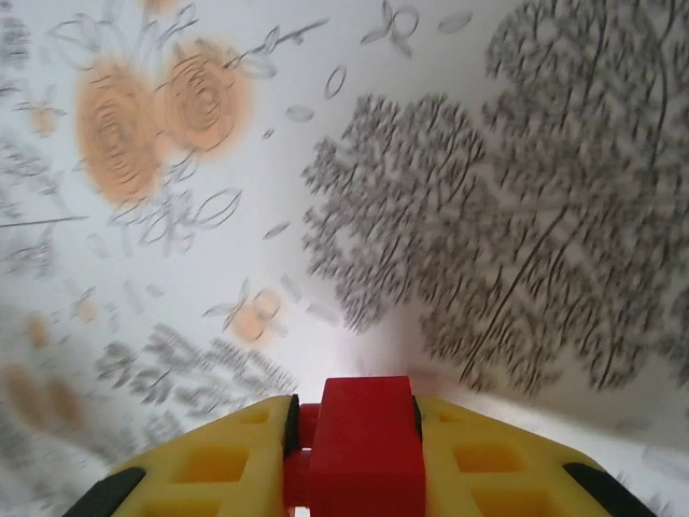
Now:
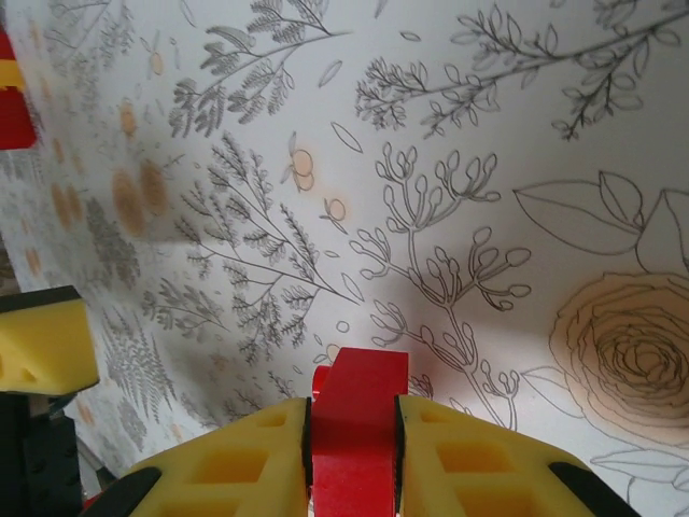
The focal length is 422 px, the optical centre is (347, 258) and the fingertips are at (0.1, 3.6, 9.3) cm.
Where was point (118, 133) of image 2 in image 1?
[19, 335]
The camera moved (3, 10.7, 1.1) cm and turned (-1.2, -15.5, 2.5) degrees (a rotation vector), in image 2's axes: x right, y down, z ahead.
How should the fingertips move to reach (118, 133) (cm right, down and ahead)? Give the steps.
Same point in image 1: (19, 335)
Lens distortion: small
Corrected for the turn = (19, 335) rotated by (1.2, 15.5, -2.5) degrees = (177, 325)
Parallax in y = 325 − 133 = 192 px
Pixels from centre = 325 − 258 = 67 px
Depth = (focal length × move down − pixels from centre × move ahead) / parallax = (422 × 10.7 − 67 × 1.1) / 192 = (4515.4 − 73.7) / 192 = 4441.7 / 192 = 23.1 cm
Right of the camera ≈ -12.6 cm
Down from the camera ≈ -7.0 cm
Offset = (right, down, depth) − fingertips = (-12.6, -7.0, 23.1) − (0.1, 3.6, 9.3) = (-12.7, -10.6, 13.8) cm
Between the fingers? no
